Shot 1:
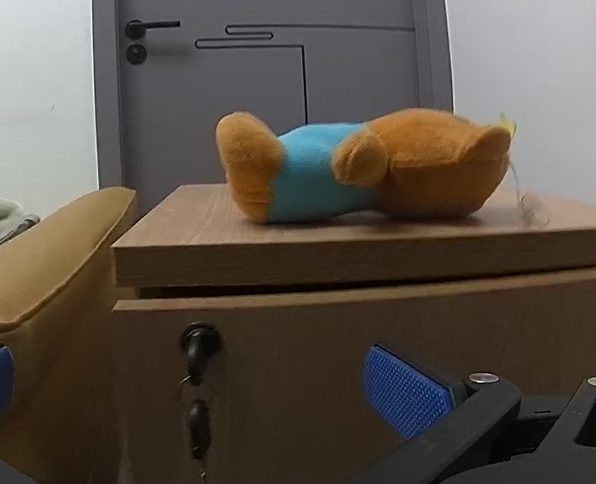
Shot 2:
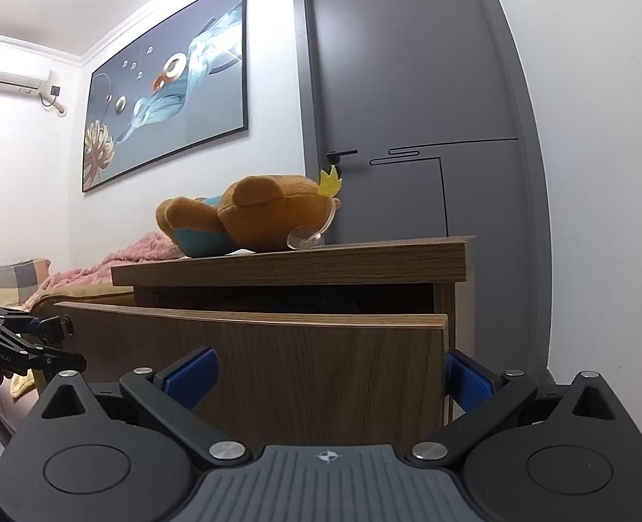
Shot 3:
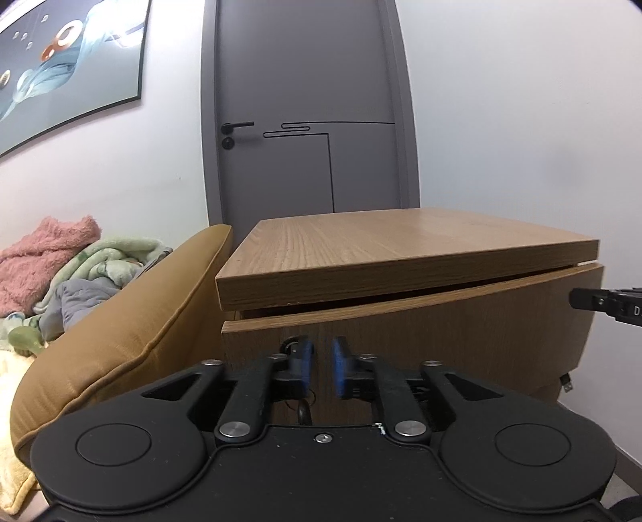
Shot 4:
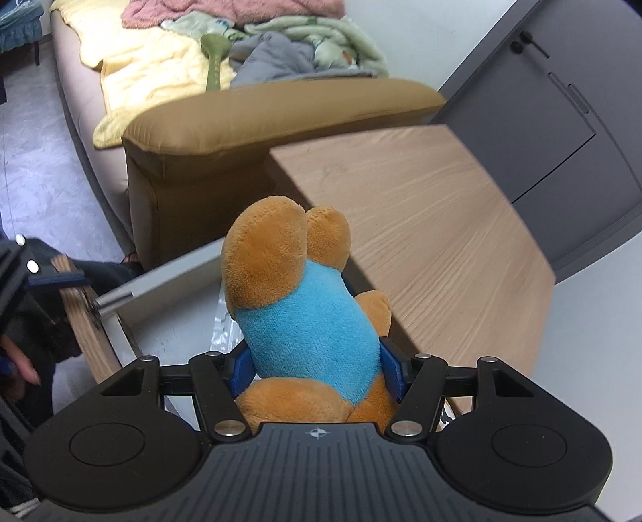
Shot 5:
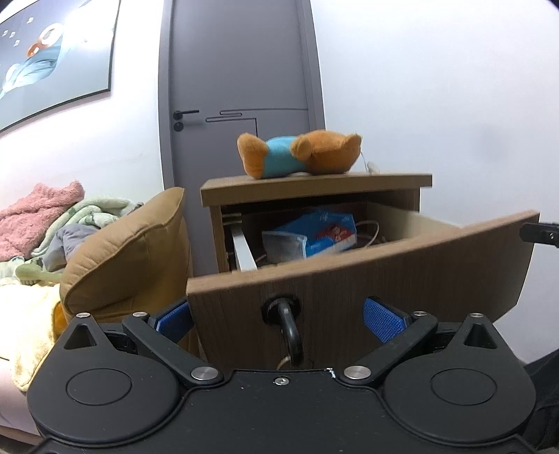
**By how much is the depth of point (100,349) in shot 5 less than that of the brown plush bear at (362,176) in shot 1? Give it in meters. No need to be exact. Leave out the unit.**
0.25

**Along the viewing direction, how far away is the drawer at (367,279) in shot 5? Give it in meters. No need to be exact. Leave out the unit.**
0.14

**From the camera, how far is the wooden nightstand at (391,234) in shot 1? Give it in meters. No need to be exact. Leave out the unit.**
0.32

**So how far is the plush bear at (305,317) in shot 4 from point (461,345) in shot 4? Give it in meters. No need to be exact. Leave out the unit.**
0.22

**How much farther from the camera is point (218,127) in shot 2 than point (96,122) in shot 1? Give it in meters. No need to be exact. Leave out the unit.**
0.27

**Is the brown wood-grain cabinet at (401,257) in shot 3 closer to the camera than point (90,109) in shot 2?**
yes

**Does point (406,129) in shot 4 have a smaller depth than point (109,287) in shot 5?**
no

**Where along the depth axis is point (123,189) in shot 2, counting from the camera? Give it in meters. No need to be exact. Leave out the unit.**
1.79

